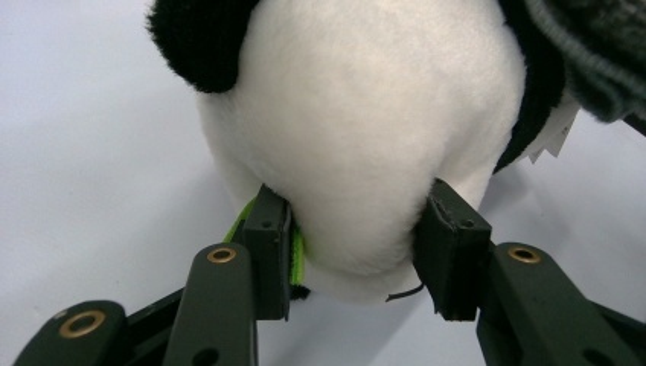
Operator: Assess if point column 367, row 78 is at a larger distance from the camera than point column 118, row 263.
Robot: No.
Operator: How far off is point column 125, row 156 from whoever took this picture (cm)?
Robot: 16.3 cm.
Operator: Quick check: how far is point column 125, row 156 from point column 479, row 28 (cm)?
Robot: 16.2 cm.
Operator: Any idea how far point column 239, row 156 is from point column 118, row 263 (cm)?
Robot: 8.4 cm.
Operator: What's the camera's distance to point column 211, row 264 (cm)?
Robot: 6.7 cm.
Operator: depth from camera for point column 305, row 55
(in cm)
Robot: 8.7 cm.
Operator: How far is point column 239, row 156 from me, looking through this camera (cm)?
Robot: 9.4 cm.
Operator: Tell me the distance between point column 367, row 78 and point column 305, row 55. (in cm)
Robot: 1.8 cm.
